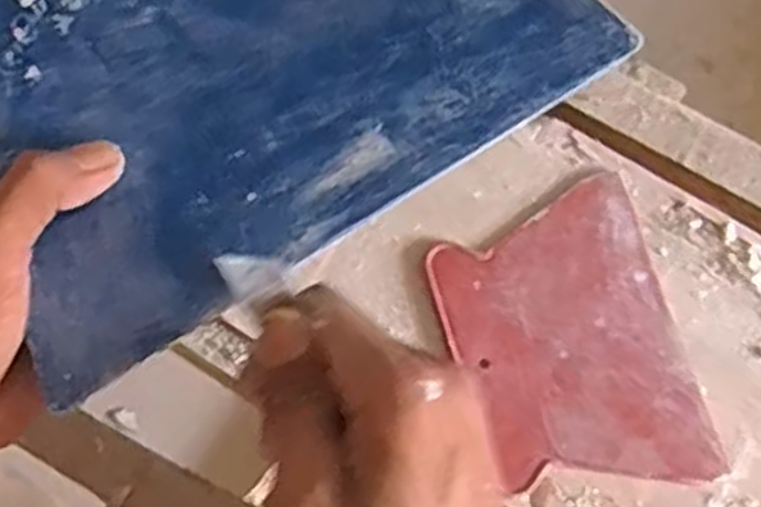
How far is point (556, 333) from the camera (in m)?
0.510
